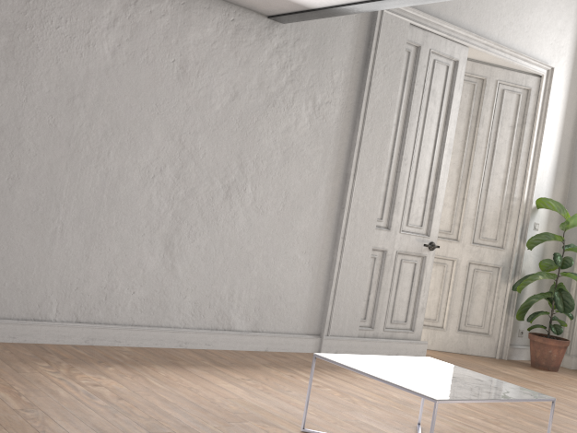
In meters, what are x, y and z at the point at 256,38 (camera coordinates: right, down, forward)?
(-0.23, -1.30, 5.95)

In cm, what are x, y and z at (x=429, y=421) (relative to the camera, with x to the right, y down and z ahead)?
(83, 120, 477)

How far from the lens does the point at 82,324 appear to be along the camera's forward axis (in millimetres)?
5372

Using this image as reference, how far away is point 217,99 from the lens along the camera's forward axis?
581 centimetres

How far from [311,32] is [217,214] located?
1.58 m

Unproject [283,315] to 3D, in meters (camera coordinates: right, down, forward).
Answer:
(-0.04, 0.77, 6.34)

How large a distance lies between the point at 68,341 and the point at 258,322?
148cm

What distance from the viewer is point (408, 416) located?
189 inches

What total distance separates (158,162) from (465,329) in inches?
148

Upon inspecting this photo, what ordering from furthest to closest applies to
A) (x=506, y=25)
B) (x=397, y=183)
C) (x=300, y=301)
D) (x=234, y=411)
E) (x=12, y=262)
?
(x=506, y=25) > (x=397, y=183) > (x=300, y=301) > (x=12, y=262) > (x=234, y=411)

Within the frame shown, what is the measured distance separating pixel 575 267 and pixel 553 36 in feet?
7.62

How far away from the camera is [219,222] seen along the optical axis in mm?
5920

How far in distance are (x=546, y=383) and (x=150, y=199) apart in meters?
3.71

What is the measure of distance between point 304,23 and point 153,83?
1.35 metres

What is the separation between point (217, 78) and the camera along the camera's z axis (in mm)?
5788

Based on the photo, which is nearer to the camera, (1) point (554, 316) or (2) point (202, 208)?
(2) point (202, 208)

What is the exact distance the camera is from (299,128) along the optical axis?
20.5 ft

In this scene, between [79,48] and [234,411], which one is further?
[79,48]

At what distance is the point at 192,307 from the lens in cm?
586

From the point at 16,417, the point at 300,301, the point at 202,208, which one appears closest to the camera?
the point at 16,417

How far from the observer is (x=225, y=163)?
590 cm

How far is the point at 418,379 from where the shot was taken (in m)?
3.84

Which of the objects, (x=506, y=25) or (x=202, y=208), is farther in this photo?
(x=506, y=25)
